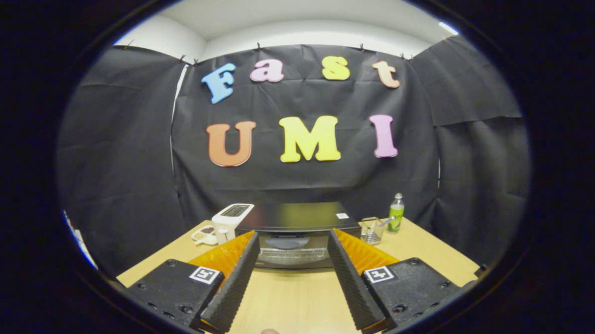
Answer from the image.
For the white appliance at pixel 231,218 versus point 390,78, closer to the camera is the white appliance at pixel 231,218.
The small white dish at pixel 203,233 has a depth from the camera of 563 mm.
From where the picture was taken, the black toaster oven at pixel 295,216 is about 451 mm away.
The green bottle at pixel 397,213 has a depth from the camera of 537 mm.
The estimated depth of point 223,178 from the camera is 886 mm.
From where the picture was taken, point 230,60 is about 990 mm away.
